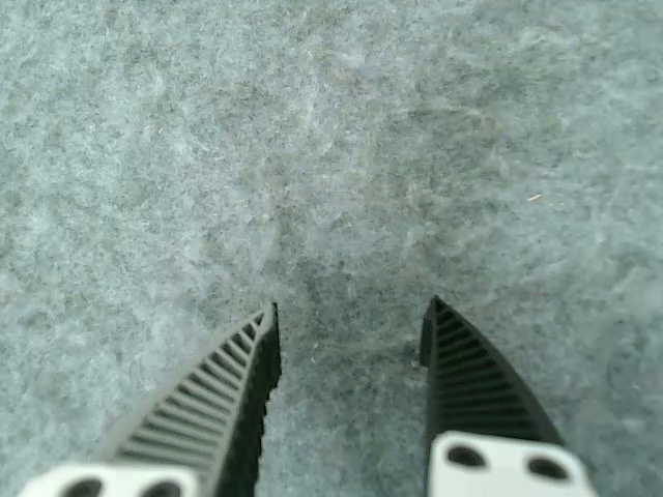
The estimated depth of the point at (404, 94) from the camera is 15.1 centimetres.
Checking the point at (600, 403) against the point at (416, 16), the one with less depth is the point at (600, 403).
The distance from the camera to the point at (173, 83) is 16.5 centimetres.
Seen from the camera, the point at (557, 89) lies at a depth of 14.5 centimetres.
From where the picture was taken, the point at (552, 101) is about 14.5 centimetres away.
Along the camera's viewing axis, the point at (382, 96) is 15.2 centimetres out.
